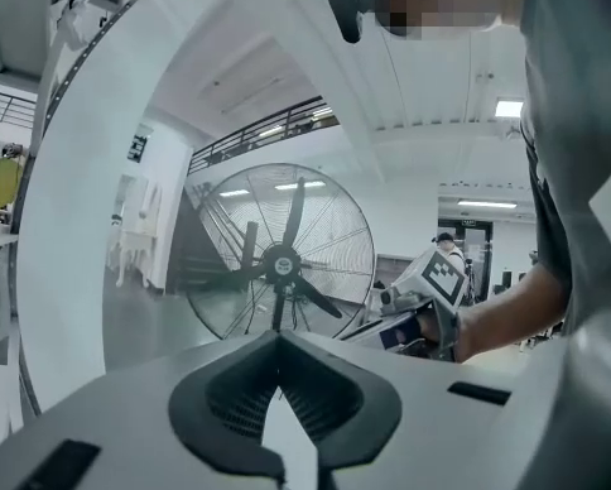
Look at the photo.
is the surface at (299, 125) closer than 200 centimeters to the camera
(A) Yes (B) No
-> B
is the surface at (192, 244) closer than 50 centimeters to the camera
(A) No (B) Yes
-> A
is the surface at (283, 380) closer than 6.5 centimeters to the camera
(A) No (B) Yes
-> A
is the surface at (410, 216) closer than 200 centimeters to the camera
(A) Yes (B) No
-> B
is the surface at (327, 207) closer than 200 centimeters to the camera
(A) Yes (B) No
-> A
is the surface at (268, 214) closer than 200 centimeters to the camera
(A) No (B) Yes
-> B
